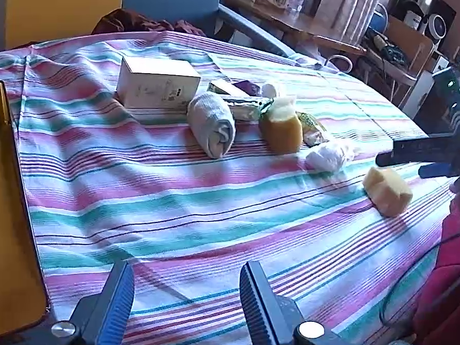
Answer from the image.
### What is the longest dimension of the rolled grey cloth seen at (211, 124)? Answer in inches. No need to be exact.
Estimated 3 inches.

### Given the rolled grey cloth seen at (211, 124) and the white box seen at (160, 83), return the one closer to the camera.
The rolled grey cloth is the nearer one.

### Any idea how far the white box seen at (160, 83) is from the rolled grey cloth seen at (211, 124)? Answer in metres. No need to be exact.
I get 0.10 metres.

